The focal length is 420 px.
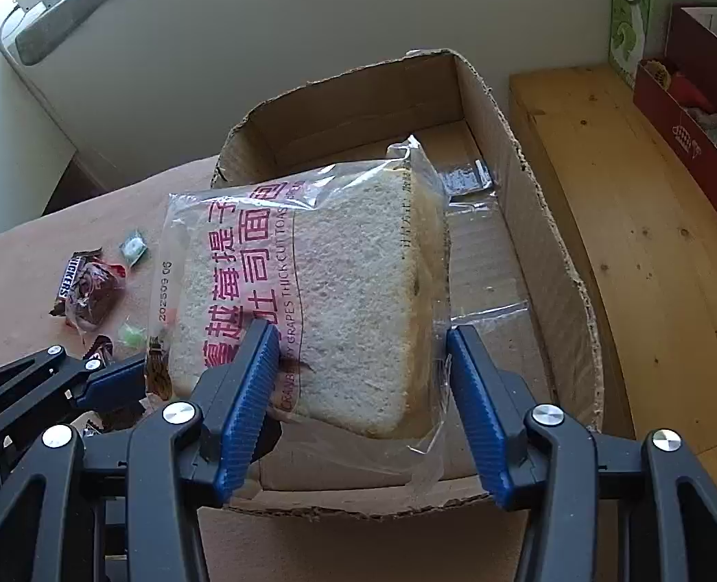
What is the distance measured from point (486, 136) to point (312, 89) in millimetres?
126

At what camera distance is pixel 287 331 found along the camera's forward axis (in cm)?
11.9

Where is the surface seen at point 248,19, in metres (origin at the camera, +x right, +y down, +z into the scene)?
(-0.186, -0.444, 0.579)

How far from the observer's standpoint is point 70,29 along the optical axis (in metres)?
0.54

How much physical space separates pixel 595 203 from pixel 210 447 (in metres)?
0.58

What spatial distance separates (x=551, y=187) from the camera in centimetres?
58.5

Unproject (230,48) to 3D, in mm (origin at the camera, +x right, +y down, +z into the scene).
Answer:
(-227, -415, 623)

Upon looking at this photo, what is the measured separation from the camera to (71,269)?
1.086ft

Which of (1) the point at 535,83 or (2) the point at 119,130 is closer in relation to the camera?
(1) the point at 535,83

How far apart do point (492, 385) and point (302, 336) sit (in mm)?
53

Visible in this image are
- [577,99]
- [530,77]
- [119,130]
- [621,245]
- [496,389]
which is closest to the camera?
[496,389]

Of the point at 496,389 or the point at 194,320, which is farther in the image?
the point at 194,320

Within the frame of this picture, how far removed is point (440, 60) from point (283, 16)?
475mm

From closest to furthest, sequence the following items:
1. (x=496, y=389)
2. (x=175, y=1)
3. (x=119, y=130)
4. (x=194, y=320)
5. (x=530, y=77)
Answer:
(x=496, y=389)
(x=194, y=320)
(x=175, y=1)
(x=530, y=77)
(x=119, y=130)

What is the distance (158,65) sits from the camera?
2.095 feet

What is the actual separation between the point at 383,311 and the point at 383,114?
22.8cm

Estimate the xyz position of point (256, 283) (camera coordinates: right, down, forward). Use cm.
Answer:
(-3.0, -0.2, 12.5)

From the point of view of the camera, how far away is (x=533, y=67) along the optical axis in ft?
2.18

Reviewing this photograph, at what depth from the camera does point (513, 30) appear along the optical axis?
60.0 centimetres

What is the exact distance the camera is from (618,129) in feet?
1.83

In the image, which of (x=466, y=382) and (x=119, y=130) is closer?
(x=466, y=382)

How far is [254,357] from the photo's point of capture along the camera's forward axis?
103 millimetres

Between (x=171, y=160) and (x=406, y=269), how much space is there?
2.955 ft
